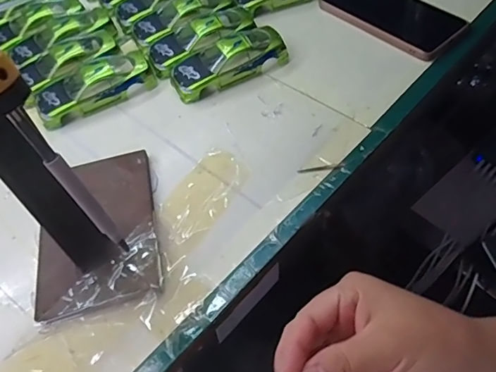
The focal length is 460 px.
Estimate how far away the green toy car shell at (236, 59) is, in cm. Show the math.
Endpoints: (172, 85), (282, 39)
True span ≈ 13.2 cm
Span in the image = √((282 − 172)² + (85 − 39)²) = 119 px
Distance from the camera = focal length × true span ÷ span in the image = 460 × 13.2 ÷ 119 = 51.0 cm
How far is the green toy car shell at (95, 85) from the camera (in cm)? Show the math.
Endpoints: (36, 110), (148, 63)
True span ≈ 13.2 cm
Span in the image = √((148 − 36)² + (110 − 63)²) = 121 px
Distance from the camera = focal length × true span ÷ span in the image = 460 × 13.2 ÷ 121 = 50.2 cm
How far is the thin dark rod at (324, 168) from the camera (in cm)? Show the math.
Endpoints: (297, 170), (344, 165)
True span ≈ 4.4 cm
Span in the image = √((344 − 297)² + (170 − 165)²) = 47 px
Distance from the camera = focal length × true span ÷ span in the image = 460 × 4.4 ÷ 47 = 43.1 cm
